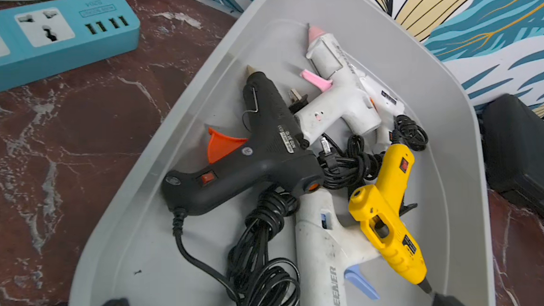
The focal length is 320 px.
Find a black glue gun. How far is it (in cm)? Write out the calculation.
Pixel: (273, 158)
Endpoints: (163, 196), (297, 123)
Apparent size = sqrt((297 - 163)^2 + (196 - 123)^2) = 153 px
True size: about 14.2 cm
Distance from the camera = focal length * true size / apparent size = 320 * 14.2 / 153 = 29.7 cm
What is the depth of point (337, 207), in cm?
36.7
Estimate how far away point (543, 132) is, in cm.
58.6
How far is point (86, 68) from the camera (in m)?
0.31
